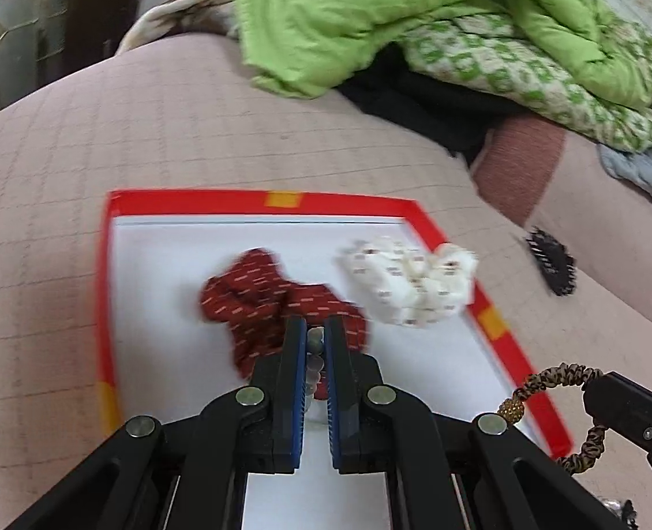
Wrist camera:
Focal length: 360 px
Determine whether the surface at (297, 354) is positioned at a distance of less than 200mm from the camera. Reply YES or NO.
YES.
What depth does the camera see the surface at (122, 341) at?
Looks like 163mm.
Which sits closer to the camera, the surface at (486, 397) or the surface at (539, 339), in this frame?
That would be the surface at (486, 397).
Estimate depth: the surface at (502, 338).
About 254mm.
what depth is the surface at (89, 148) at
242mm or so.
